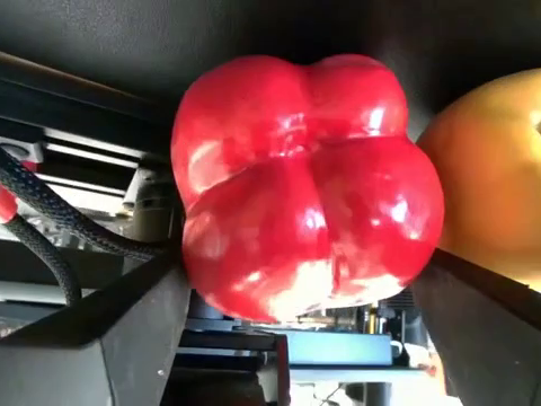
- real distance the yellow pepper at (531, 193) to the spot at (278, 108) (cm): 6.6
- range to the bright red bell pepper at (306, 185) (cm): 7.9
- estimated 3D distance, the spot at (213, 323) to the bright red bell pepper at (306, 185) (cm): 8.1
- viewer distance to the spot at (278, 108) (cm): 7.8
- dist the spot at (319, 95) to the spot at (513, 373) (cm): 6.7
- depth of the yellow pepper at (531, 193) (cm): 8.8
- camera proximity the spot at (513, 373) vs the spot at (240, 374): spot at (513, 373)
